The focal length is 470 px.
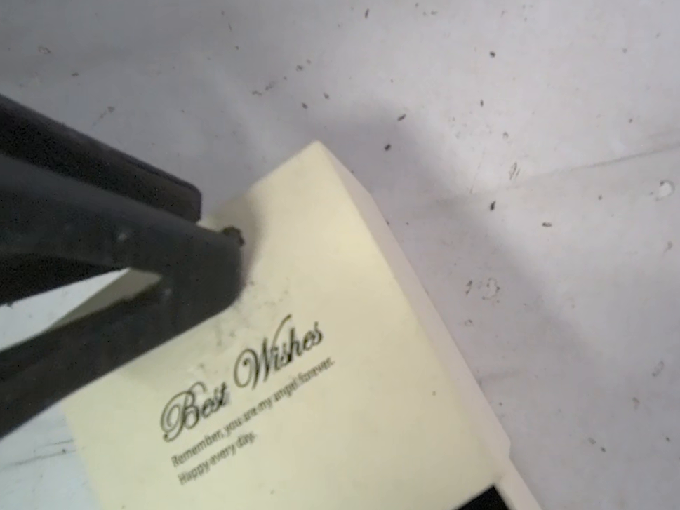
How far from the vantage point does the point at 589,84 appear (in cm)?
12.5

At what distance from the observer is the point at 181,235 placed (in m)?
0.099

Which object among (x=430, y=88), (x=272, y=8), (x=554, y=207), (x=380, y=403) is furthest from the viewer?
(x=272, y=8)

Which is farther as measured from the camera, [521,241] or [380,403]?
[521,241]

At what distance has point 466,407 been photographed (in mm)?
91

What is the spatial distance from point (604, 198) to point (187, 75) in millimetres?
138

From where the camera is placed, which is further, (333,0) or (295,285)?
(333,0)

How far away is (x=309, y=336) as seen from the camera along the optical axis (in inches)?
4.16

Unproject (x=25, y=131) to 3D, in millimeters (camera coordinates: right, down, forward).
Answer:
(-59, -22, 115)

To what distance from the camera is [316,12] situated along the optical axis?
16.2 centimetres

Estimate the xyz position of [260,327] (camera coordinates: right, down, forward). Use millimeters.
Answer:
(-16, 15, 110)

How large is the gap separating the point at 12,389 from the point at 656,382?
0.133 metres

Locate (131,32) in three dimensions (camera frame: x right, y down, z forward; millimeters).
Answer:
(-66, -69, 188)

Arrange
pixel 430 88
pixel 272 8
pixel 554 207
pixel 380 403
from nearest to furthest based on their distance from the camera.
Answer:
pixel 380 403 < pixel 554 207 < pixel 430 88 < pixel 272 8

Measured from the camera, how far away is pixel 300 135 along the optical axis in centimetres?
15.6

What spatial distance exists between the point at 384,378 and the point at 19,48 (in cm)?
18.1

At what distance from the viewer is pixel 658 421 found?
0.103m

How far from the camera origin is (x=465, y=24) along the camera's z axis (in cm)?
14.2

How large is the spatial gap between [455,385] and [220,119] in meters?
0.115

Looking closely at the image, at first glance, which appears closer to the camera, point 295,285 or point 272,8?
point 295,285

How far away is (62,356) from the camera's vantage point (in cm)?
9.7

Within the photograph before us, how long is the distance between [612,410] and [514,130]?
3.05 inches
